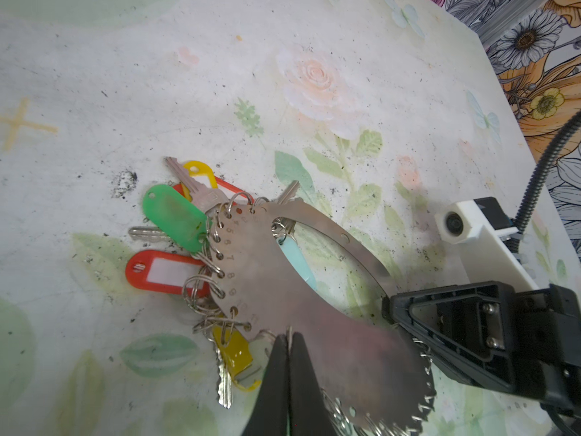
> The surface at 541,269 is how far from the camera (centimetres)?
It's about 38.1 centimetres away.
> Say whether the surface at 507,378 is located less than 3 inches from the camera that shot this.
no
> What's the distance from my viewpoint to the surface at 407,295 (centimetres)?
18.5 centimetres or so.
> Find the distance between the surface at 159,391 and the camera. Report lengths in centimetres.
Estimated at 13.0 centimetres.
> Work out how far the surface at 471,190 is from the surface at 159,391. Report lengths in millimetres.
It's about 416 millimetres.
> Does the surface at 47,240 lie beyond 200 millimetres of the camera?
no
